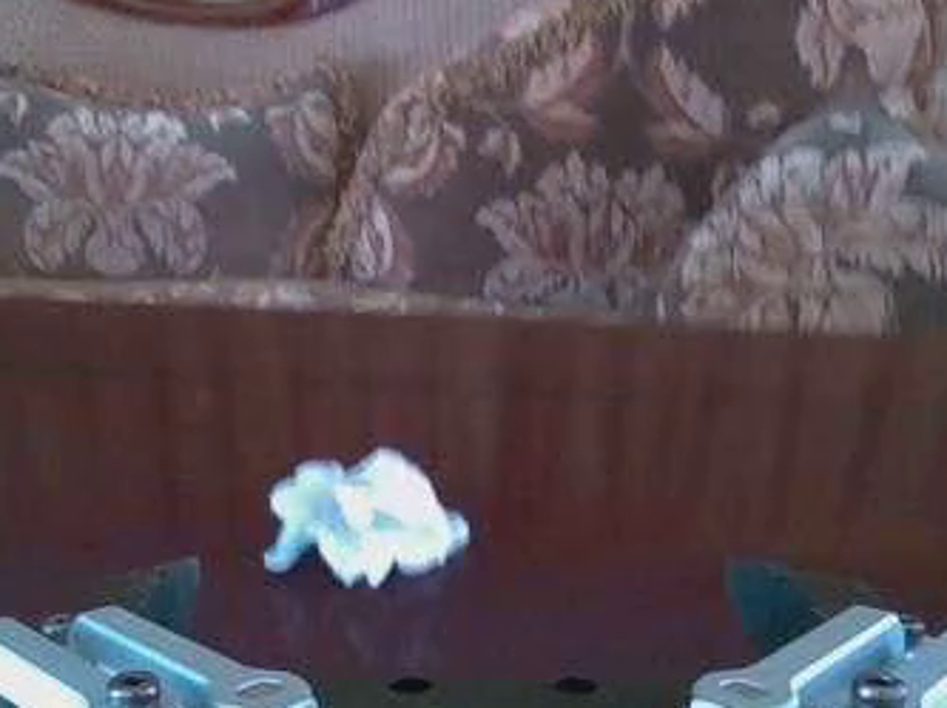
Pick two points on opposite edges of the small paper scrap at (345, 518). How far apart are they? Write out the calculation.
True size ~ 6.6 cm
Opposite edges: (277, 518), (462, 518)
Apparent size = 462 - 277 = 185 px
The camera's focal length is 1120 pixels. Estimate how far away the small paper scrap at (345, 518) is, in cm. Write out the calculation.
Distance = focal length * true size / apparent size = 1120 * 6.6 / 185 = 40.0 cm
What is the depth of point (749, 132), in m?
1.352
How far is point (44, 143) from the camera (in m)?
1.505
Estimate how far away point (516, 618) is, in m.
0.367
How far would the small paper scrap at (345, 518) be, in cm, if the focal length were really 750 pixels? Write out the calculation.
Distance = focal length * true size / apparent size = 750 * 6.6 / 185 = 26.8 cm
